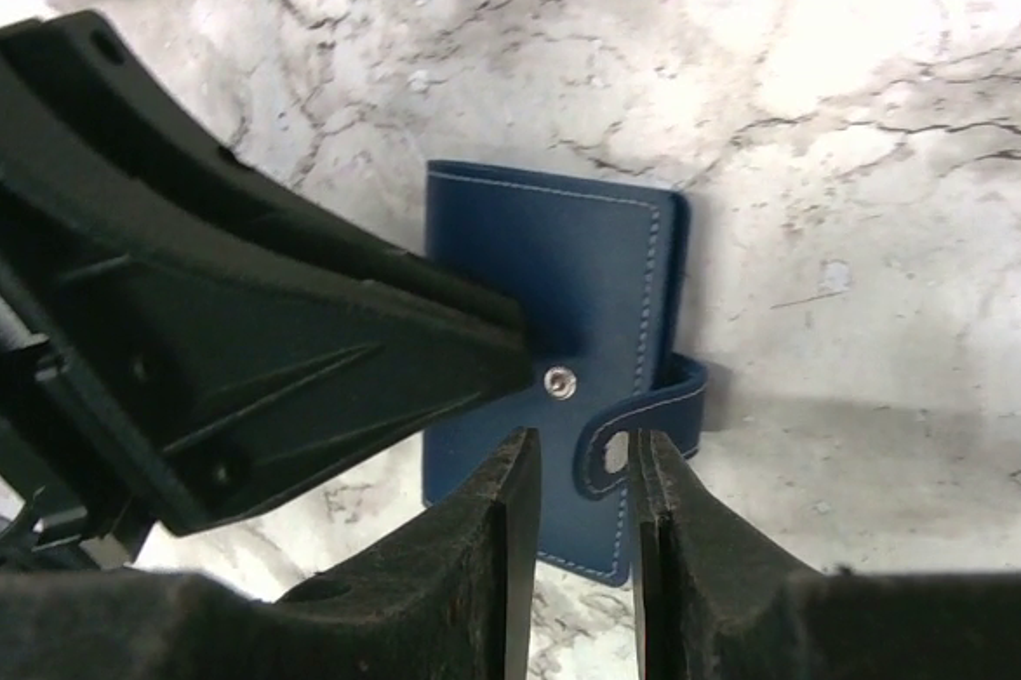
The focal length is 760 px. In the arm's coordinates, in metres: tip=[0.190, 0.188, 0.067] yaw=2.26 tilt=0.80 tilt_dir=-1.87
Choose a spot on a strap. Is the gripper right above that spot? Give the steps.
Strap: pixel (663, 411)
Where the gripper would land: (666, 397)
Error right in the picture ≈ 0.002 m
Error up in the picture ≈ -0.003 m
Picture right, in the arm's axes = (cos(yaw), sin(yaw)) = (cos(2.26), sin(2.26)) = (-0.636, 0.772)
Picture up, in the arm's axes = (-sin(yaw), cos(yaw)) = (-0.772, -0.636)
Move = error right × picture right + error up × picture up = 0.002 × (-0.636, 0.772) + (-0.003) × (-0.772, -0.636) = (0.001, 0.003) m
Target = tip + move = (0.190, 0.188) + (0.001, 0.003) = (0.191, 0.191) m
Distance to move = √(0.001² + 0.003²) = 0.003 m
Lined up (within 0.02 m)? 0.003 < 0.02, so yes
